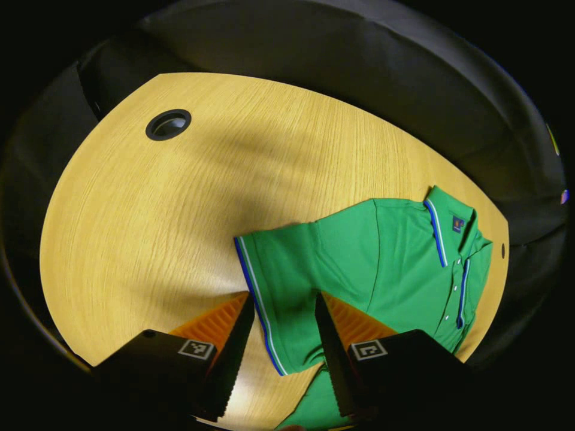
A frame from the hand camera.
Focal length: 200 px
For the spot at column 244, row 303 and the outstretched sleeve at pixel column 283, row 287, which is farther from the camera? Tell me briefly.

the outstretched sleeve at pixel column 283, row 287

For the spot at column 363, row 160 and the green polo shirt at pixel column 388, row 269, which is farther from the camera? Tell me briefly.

the spot at column 363, row 160

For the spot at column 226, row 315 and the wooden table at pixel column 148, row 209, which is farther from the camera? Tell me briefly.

the wooden table at pixel column 148, row 209

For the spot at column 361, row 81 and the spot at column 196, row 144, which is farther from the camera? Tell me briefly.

the spot at column 361, row 81

